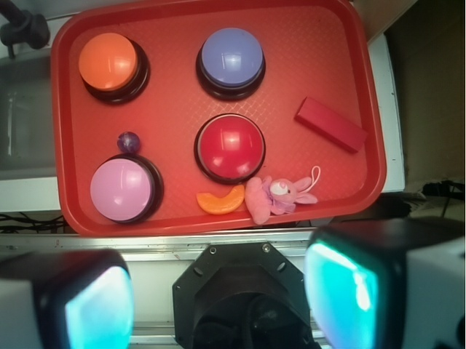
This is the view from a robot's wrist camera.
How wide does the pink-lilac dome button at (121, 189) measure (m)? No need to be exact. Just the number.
0.08
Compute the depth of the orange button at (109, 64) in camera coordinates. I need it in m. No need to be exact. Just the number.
0.26
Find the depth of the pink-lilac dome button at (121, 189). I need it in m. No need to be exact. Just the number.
0.26
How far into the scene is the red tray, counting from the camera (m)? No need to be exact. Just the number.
0.30
